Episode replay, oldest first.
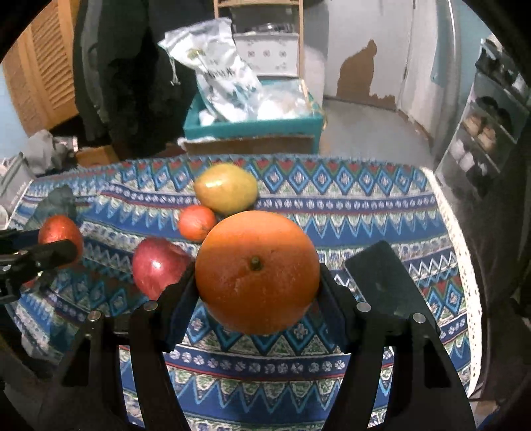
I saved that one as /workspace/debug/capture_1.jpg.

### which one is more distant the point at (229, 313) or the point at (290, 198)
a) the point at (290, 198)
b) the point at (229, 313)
a)

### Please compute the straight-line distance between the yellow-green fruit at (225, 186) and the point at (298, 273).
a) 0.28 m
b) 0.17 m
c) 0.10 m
b)

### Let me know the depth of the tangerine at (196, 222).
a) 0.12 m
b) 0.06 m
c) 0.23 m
c)

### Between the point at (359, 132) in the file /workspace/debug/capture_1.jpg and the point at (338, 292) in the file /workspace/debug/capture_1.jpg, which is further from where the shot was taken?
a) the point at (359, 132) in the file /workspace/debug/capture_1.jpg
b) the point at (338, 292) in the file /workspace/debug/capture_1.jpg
a)

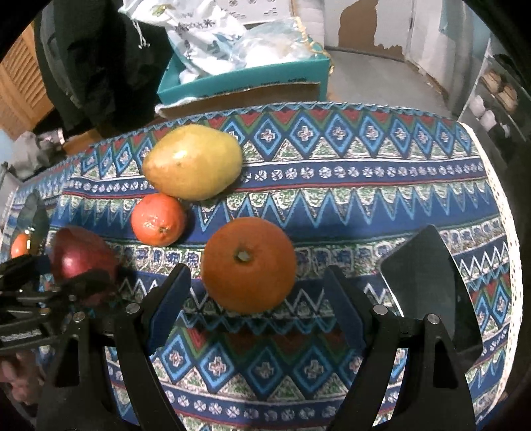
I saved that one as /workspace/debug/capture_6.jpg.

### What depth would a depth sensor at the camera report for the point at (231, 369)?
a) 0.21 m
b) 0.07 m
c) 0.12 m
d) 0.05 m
c)

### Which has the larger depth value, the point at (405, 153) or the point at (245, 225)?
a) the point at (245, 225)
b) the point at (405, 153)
b)

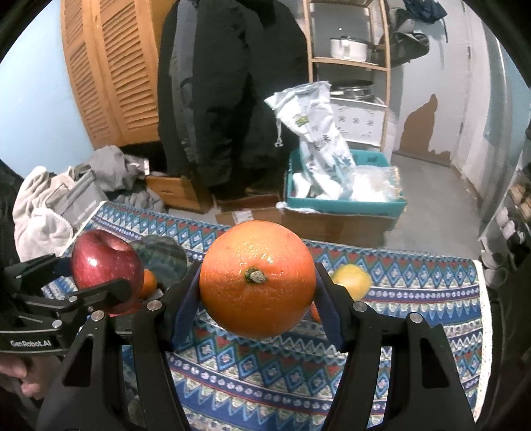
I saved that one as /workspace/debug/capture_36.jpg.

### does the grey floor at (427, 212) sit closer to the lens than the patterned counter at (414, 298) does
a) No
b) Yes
a)

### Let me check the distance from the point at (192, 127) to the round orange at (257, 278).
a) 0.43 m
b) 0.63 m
b)

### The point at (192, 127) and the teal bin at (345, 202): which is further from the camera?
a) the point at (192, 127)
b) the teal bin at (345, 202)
a)

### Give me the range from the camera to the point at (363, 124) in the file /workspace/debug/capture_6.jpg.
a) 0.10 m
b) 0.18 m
b)

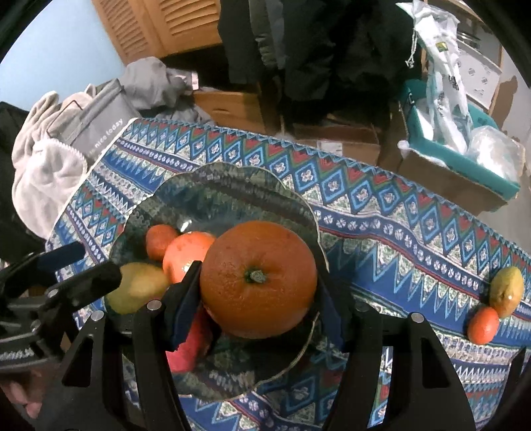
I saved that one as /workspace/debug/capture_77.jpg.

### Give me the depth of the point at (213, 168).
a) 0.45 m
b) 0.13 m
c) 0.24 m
c)

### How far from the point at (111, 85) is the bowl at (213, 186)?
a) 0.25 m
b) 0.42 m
b)

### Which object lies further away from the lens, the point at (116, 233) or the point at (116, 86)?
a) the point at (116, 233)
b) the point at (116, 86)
b)

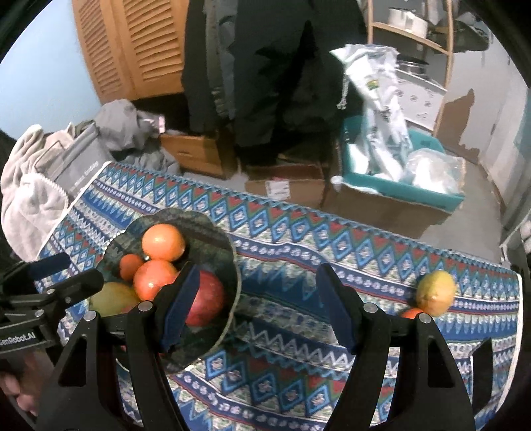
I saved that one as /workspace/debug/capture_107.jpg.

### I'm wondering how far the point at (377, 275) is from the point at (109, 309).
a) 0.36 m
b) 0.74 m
a)

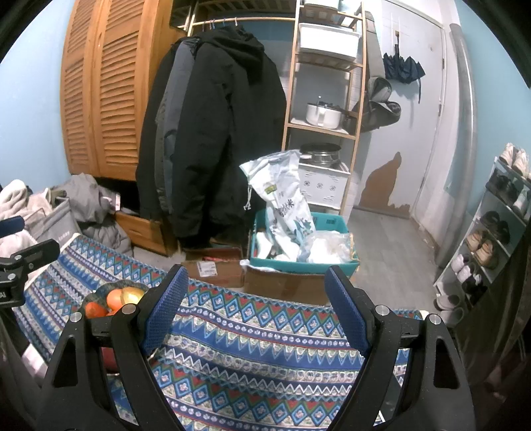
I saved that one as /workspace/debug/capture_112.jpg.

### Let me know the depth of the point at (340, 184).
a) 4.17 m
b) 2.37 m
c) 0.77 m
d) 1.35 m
c)

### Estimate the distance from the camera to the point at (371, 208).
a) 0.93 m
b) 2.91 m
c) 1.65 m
c)

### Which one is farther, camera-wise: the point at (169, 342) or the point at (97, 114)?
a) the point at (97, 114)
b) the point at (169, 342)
a)

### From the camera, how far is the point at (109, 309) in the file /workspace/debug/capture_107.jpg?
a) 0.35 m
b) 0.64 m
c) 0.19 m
c)

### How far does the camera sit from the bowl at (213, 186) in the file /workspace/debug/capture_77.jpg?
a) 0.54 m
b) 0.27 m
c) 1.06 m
b)

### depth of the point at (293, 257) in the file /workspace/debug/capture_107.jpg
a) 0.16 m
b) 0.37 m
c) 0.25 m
c)

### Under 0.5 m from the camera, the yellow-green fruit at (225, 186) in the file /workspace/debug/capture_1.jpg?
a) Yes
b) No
a)

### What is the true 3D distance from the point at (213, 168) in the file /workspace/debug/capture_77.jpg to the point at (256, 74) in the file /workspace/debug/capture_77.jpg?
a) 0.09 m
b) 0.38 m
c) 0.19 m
b)

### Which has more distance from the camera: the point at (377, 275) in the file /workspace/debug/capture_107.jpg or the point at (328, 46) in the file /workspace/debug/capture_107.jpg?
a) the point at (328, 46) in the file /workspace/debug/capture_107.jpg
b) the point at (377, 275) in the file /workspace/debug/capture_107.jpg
a)

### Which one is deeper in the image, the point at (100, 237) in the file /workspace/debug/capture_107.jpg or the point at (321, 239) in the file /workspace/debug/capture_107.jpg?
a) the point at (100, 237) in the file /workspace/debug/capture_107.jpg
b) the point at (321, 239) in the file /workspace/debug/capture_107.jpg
a)

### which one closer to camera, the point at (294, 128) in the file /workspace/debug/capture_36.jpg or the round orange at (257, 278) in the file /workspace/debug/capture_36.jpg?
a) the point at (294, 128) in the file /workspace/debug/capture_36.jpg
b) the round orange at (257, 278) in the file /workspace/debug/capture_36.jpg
b)

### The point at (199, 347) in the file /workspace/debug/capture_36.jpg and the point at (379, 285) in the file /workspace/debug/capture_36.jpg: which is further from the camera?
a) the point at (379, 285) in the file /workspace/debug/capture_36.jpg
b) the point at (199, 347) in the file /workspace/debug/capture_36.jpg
a)

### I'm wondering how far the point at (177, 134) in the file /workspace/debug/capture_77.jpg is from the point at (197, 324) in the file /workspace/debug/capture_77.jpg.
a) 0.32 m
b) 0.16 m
a)

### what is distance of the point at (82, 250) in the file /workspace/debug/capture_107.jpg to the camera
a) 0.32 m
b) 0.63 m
a)

